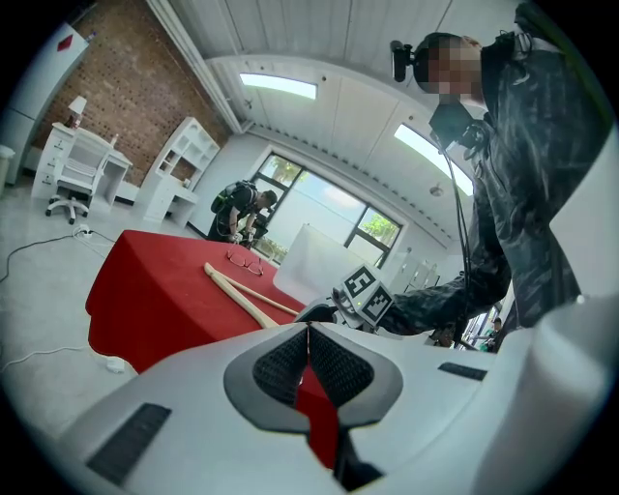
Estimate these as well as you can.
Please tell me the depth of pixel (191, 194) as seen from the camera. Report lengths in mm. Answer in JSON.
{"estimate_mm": 2541}
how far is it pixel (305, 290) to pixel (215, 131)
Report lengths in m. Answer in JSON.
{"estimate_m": 4.225}
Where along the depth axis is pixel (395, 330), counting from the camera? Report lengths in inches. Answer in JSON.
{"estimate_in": 10.2}
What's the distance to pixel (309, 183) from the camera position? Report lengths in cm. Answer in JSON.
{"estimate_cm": 334.7}
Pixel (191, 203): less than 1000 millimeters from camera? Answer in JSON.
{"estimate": false}
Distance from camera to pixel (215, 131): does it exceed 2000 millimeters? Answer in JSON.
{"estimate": true}
